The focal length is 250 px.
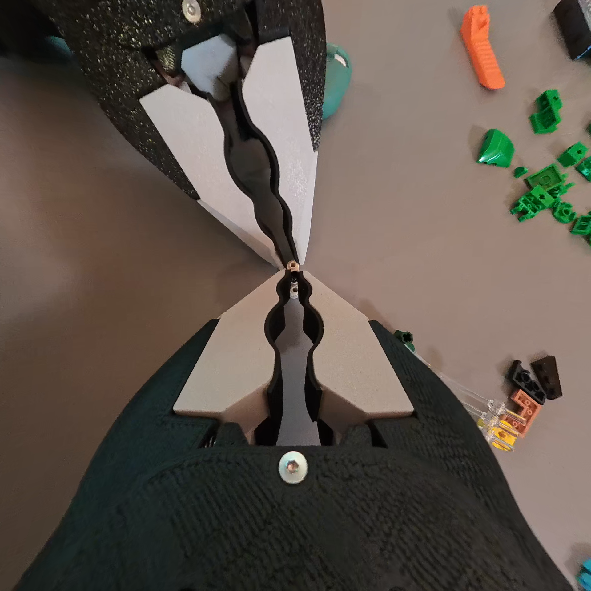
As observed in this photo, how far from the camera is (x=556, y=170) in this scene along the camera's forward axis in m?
0.178

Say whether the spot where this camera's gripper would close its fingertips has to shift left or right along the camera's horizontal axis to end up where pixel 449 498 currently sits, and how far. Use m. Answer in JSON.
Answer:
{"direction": "right", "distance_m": 0.029}

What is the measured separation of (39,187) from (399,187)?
9.56 inches

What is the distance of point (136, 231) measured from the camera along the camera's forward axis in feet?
0.528

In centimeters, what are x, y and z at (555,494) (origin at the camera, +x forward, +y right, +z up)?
(15.1, 15.9, -12.2)

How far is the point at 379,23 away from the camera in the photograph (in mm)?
206

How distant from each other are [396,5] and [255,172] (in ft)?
0.656

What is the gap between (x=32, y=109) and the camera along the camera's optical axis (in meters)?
0.169

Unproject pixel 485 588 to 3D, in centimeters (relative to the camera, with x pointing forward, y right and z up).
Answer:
(3.7, 2.8, -4.3)

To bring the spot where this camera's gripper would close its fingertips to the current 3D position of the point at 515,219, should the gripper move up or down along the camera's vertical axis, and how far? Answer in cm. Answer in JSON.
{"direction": "up", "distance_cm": 4.3}

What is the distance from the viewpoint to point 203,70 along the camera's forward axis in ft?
0.358

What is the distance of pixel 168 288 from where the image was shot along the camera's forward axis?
15.6cm

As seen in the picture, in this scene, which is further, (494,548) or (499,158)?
(499,158)

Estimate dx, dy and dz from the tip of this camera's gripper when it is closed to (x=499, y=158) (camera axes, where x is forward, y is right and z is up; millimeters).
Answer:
(34, 154, 89)

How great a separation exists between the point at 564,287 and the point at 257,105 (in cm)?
23.2

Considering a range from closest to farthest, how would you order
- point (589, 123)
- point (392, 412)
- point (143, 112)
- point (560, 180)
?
1. point (392, 412)
2. point (143, 112)
3. point (560, 180)
4. point (589, 123)

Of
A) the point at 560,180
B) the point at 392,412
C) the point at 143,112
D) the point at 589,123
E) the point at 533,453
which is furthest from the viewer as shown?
the point at 589,123

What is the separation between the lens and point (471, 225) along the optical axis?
0.181m

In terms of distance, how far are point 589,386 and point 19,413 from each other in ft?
1.150

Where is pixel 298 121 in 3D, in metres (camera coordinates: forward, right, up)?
(0.111, 0.001, 0.078)

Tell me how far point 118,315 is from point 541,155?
33.0 centimetres

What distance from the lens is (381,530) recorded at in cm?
4.2

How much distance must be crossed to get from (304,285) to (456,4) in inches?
11.78

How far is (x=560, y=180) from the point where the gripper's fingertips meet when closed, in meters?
0.203

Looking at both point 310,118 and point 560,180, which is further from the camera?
point 560,180

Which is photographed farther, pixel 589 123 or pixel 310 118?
pixel 589 123

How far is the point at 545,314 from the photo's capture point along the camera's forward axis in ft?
0.566
